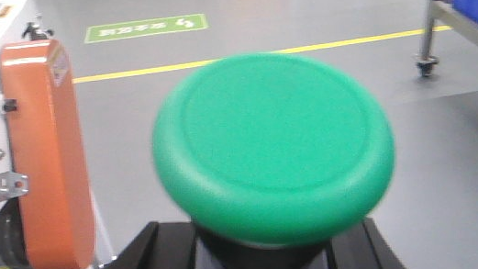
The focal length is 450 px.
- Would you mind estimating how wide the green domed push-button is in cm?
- It's about 4.1 cm across.
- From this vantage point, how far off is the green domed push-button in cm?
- Looks like 7.7 cm.
